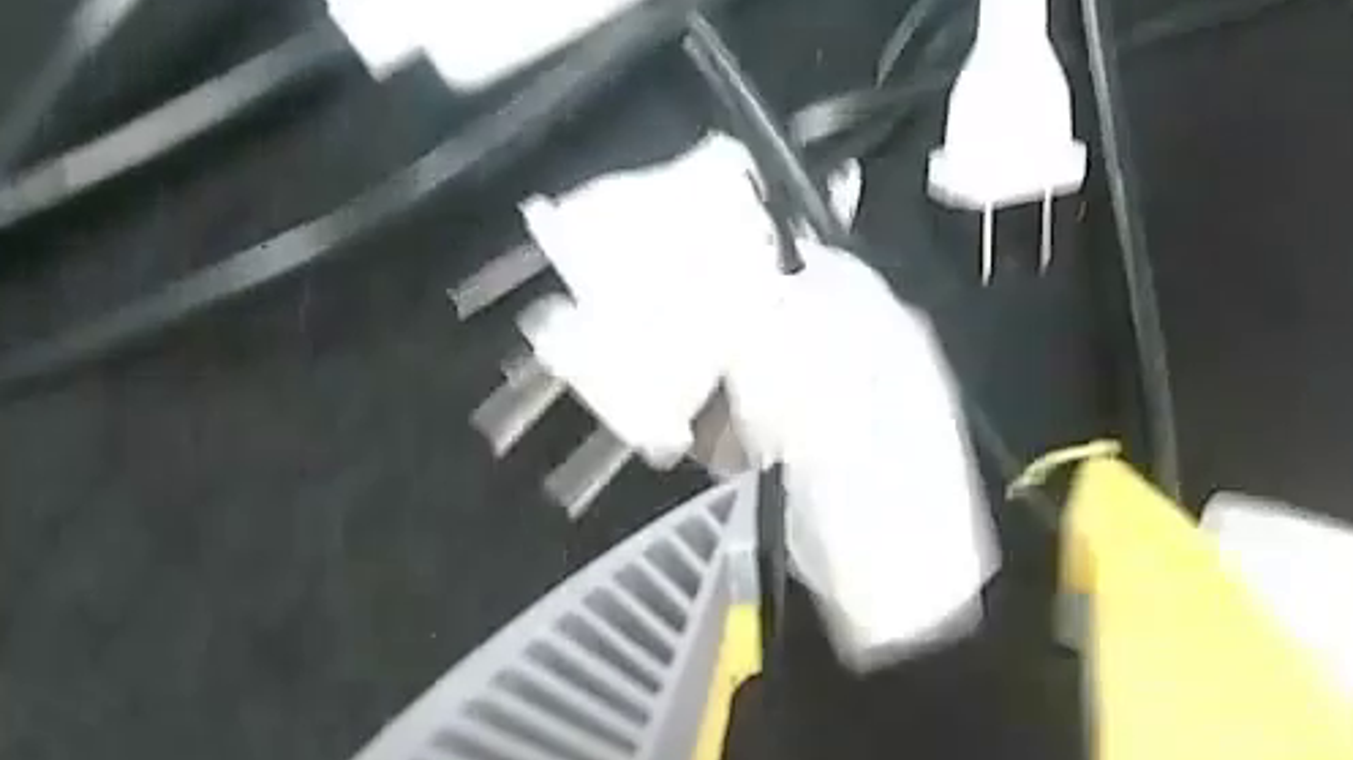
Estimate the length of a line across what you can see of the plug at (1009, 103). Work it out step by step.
Real span ≈ 2.0 cm
Endpoints: (953, 89), (1072, 120)
Span in the image = √((1072 − 953)² + (120 − 89)²) = 123 px
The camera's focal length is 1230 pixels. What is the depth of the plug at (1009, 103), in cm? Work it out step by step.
Depth = focal length × real span ÷ span in the image = 1230 × 2.0 ÷ 123 = 20.0 cm
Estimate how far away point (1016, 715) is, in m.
0.218
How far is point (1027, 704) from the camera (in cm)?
21.9
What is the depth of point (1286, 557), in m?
0.221
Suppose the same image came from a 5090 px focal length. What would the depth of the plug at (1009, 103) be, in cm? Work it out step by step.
Depth = focal length × real span ÷ span in the image = 5090 × 2.0 ÷ 123 = 82.8 cm
